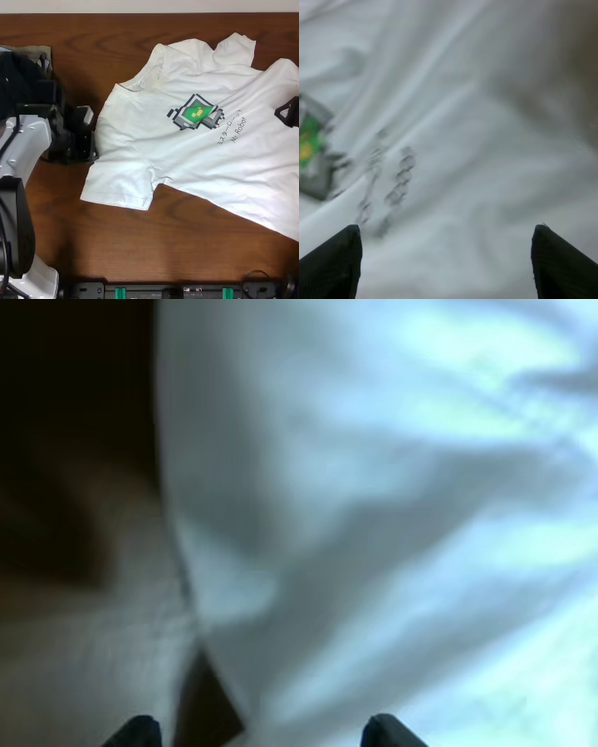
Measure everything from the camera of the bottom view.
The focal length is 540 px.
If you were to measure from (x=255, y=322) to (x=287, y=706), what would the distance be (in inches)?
3.68

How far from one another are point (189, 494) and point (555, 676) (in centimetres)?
13.4

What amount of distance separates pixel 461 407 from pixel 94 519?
8.9 centimetres

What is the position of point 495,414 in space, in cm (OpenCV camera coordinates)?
(4.8, -2.6, 13.8)

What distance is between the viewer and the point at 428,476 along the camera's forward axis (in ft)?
0.445

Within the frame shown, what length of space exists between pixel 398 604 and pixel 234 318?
81 mm

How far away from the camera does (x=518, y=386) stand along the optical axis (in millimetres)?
138

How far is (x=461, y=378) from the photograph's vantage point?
0.433 ft

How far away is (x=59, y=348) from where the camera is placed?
9.9cm

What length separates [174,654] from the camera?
0.125 metres

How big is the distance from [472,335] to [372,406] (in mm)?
29

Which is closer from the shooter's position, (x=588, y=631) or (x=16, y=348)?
(x=16, y=348)

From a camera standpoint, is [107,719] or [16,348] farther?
[107,719]

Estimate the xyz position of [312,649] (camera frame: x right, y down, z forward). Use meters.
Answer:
(0.003, 0.032, 0.137)

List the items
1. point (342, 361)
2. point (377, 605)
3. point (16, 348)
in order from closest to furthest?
point (16, 348) → point (342, 361) → point (377, 605)

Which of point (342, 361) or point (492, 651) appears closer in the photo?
point (342, 361)

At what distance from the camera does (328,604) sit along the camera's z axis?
0.135 m

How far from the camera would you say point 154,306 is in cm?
10.3

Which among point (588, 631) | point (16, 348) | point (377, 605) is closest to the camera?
point (16, 348)

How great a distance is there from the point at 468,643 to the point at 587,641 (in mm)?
48

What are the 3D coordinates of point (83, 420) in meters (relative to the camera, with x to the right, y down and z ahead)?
(-0.042, -0.020, 0.104)

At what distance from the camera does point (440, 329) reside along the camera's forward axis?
0.126 metres

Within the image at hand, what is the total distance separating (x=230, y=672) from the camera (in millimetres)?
131
